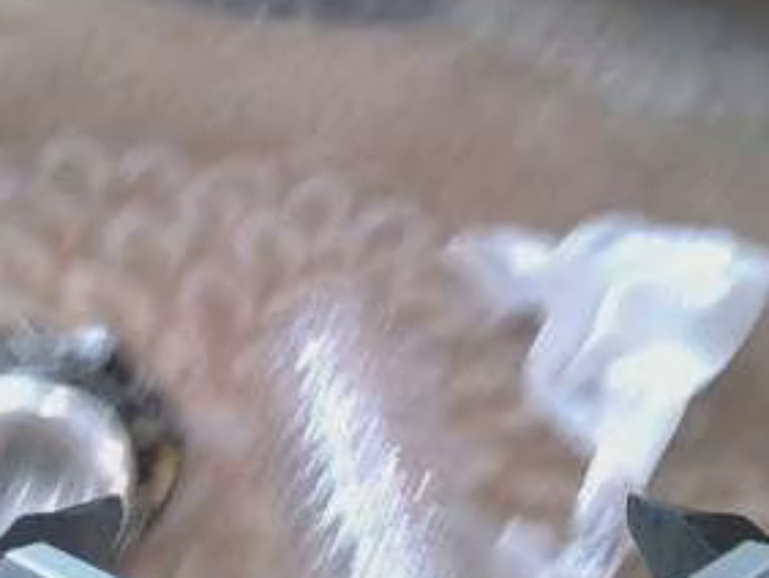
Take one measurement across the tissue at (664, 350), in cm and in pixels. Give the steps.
Actual span ≈ 10.3 cm
Edge pixels: (530, 402), (761, 313)
Span in pixels = sqrt((761 - 530)^2 + (402 - 313)^2) = 248 px
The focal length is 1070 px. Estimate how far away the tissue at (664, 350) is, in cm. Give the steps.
Depth = focal length * actual span / span in pixels = 1070 * 10.3 / 248 = 44.4 cm
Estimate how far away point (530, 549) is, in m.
0.38
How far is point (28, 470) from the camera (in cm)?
31.8
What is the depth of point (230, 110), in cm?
62.9
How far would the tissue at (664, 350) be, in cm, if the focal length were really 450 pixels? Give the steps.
Depth = focal length * actual span / span in pixels = 450 * 10.3 / 248 = 18.7 cm
